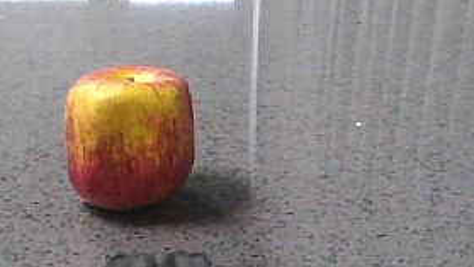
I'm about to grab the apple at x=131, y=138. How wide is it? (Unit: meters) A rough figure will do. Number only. 0.06
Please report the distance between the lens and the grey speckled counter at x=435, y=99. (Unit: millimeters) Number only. 578
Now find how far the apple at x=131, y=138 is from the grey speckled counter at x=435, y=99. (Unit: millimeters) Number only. 269
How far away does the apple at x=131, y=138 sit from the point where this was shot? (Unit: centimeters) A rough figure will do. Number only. 40
